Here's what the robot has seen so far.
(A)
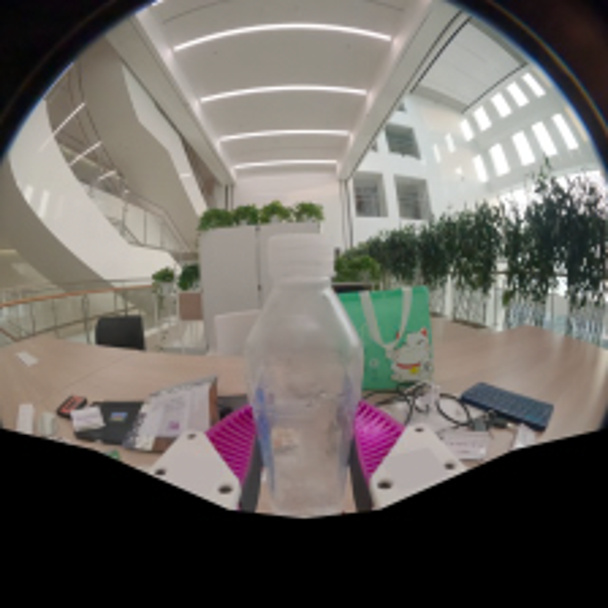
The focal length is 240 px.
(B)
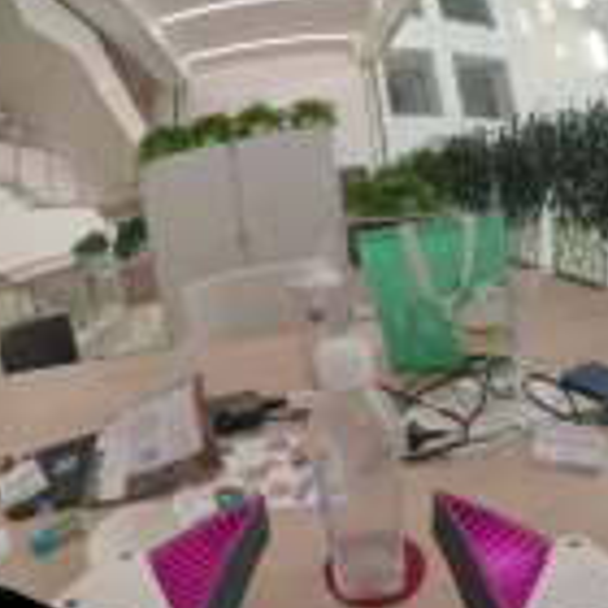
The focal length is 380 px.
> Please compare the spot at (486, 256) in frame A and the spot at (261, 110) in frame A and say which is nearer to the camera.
the spot at (486, 256) in frame A
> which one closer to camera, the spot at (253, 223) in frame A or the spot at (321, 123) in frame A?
the spot at (253, 223) in frame A
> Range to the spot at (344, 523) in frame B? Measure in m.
approx. 0.2 m
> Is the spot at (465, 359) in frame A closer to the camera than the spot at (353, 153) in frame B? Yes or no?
yes
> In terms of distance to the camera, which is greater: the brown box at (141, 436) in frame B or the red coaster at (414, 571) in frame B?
the brown box
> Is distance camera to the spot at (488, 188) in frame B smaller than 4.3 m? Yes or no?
yes
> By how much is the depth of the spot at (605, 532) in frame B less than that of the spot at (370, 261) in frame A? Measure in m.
2.7 m
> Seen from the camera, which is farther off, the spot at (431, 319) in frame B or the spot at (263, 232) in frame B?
the spot at (263, 232) in frame B
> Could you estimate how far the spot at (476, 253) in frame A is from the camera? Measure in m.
approx. 2.2 m
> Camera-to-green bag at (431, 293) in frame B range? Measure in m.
approx. 0.6 m
